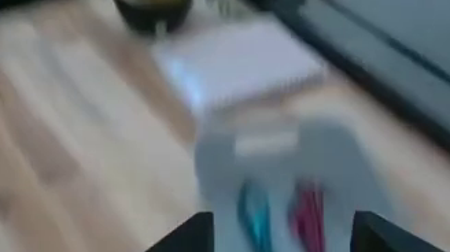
Straight-line range from the fingertips to the pale plastic tray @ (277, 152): 29 centimetres.
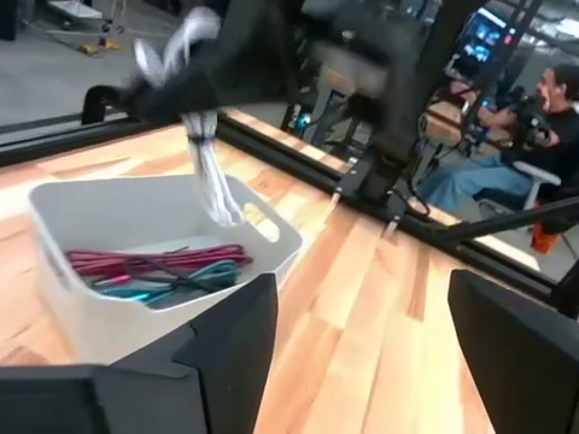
Straight-line range from the fingertips to the pale plastic tray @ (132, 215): 32 centimetres.
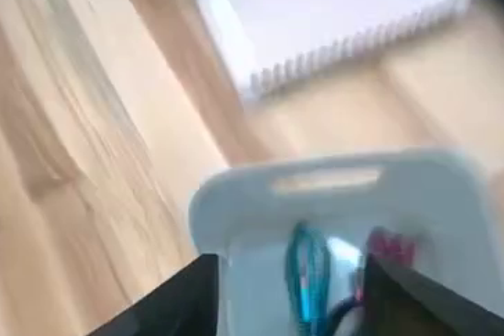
Straight-line range from the fingertips to the pale plastic tray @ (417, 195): 15 centimetres.
